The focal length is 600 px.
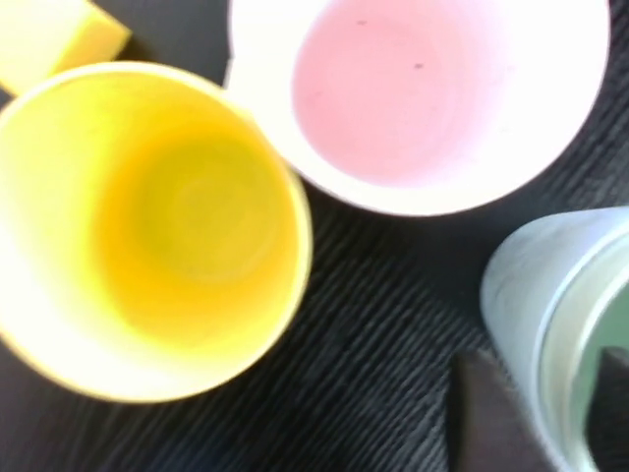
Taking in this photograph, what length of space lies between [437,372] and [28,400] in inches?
6.41

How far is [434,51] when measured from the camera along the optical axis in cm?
21.2

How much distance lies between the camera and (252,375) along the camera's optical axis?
0.780 ft

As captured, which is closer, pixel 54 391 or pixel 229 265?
pixel 229 265

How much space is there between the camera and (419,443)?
0.778 feet

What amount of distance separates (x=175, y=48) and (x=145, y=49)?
1.1 cm

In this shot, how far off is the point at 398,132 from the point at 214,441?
14.1 cm

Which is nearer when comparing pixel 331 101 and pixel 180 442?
pixel 331 101

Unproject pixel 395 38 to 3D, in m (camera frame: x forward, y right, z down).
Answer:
(0.217, 0.028, -0.073)

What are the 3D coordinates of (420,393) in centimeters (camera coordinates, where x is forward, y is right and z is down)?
(23.6, 4.1, 6.0)

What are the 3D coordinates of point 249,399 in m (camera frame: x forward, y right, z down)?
(0.239, -0.027, 0.063)

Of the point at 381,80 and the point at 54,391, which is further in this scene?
the point at 54,391

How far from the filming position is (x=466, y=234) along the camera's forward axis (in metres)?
0.23

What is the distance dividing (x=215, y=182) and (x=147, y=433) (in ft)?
0.35

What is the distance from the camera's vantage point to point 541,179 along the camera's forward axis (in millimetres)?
227

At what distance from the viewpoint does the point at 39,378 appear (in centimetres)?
24.0

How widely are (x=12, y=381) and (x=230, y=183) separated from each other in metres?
0.12

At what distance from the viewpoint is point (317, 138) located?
0.22 m

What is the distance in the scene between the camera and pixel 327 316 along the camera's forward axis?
23.5cm

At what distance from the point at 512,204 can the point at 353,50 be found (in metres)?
0.08

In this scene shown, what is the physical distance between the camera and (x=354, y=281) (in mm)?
236
